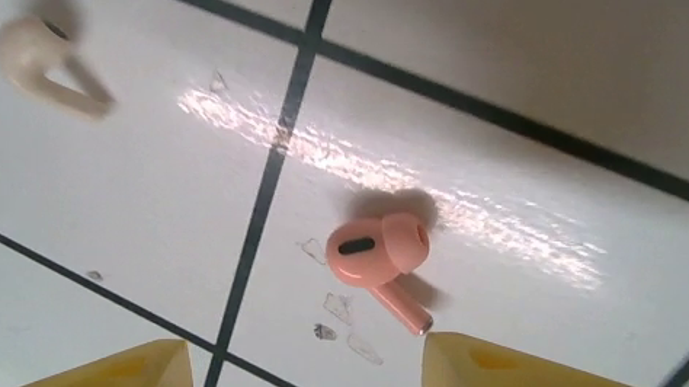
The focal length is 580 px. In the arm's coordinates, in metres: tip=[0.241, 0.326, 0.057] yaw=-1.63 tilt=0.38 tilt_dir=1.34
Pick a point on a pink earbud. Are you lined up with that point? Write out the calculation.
Pink earbud: at (377, 253)
Spot straight below the gripper: (361, 255)
Offset right in the picture ≈ 0.003 m
Offset up in the picture ≈ 0.001 m
Picture right, in the arm's axes = (cos(yaw), sin(yaw)) = (cos(-1.63), sin(-1.63)) = (-0.059, -0.998)
Picture up, in the arm's axes = (-sin(yaw), cos(yaw)) = (0.998, -0.059)
Move = offset right × picture right + offset up × picture up = 0.003 × (-0.059, -0.998) + 0.001 × (0.998, -0.059) = (0.001, -0.003) m
New position = tip + move = (0.241, 0.326) + (0.001, -0.003) = (0.242, 0.323) m
Length of the move = √(0.001² + (-0.003)²) = 0.003 m
Lined up (within 0.02 m)? 0.003 < 0.02, so yes
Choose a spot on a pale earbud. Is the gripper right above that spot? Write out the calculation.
Pale earbud: at (45, 61)
Spot straight below the gripper: (361, 255)
Offset right in the picture ≈ -0.079 m
Offset up in the picture ≈ 0.036 m
Picture right, in the arm's axes = (cos(yaw), sin(yaw)) = (cos(-1.63), sin(-1.63)) = (-0.059, -0.998)
Picture up, in the arm's axes = (-sin(yaw), cos(yaw)) = (0.998, -0.059)
Move = offset right × picture right + offset up × picture up = -0.079 × (-0.059, -0.998) + 0.036 × (0.998, -0.059) = (0.041, 0.077) m
New position = tip + move = (0.241, 0.326) + (0.041, 0.077) = (0.282, 0.403) m
Length of the move = √(0.041² + 0.077²) = 0.087 m
Lined up (within 0.02 m)? 0.087 ≥ 0.02, so no
